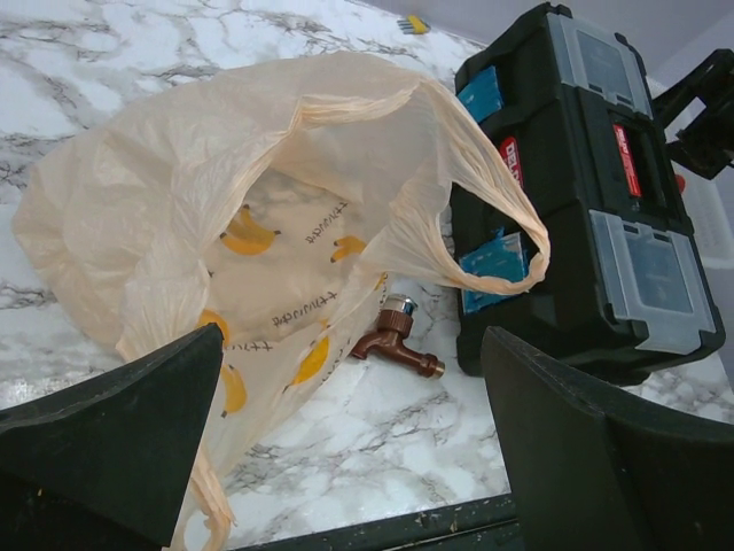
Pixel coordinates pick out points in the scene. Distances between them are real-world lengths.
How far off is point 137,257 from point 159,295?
0.288 ft

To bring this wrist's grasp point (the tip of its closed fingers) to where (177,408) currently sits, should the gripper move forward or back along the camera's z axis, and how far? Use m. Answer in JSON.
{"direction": "back", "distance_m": 0.033}

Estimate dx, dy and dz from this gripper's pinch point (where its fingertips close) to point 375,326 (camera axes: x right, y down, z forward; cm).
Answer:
(1.3, 3.2, 35.1)

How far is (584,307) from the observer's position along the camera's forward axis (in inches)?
14.89

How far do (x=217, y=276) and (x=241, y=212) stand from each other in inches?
3.10

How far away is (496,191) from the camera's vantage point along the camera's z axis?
27.3 centimetres

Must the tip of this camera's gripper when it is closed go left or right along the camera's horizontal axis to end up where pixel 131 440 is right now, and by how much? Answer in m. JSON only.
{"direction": "left", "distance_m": 0.044}

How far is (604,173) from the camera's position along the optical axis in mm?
431

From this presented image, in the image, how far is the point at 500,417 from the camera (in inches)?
5.28

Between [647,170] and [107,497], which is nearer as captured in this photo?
[107,497]

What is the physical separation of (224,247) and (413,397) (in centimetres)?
26.0

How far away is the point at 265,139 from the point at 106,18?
397 mm

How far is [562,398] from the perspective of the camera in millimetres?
90

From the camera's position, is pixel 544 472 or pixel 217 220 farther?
pixel 217 220

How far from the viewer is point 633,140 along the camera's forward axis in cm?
49.2

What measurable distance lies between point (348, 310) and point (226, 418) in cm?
12.1

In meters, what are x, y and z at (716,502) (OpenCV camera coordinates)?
(0.041, 0.026, 0.052)

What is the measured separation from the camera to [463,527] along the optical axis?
47.0 cm

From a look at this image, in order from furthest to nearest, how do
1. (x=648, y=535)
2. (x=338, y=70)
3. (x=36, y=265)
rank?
1. (x=36, y=265)
2. (x=338, y=70)
3. (x=648, y=535)

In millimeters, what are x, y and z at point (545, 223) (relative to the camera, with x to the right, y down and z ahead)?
(168, -55, 429)

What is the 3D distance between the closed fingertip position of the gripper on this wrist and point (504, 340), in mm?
49

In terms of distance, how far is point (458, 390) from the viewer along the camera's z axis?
52.3 centimetres

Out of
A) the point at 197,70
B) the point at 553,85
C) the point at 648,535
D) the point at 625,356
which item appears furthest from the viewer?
the point at 197,70

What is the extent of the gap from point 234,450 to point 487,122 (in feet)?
1.40

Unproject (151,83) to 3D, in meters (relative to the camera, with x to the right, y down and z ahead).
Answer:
(-0.243, -0.220, 0.495)

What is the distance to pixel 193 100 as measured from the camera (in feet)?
1.00

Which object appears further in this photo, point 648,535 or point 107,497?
point 107,497
